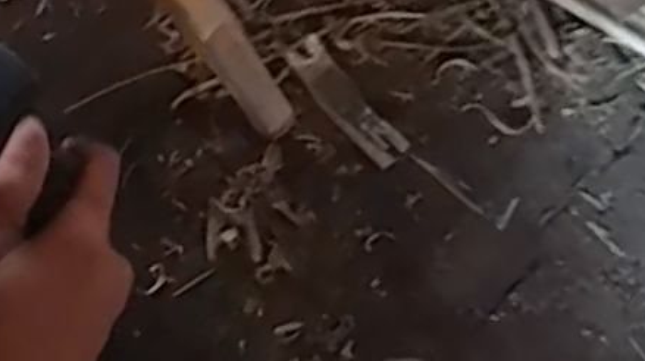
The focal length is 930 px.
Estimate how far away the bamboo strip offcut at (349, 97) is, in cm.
84.7
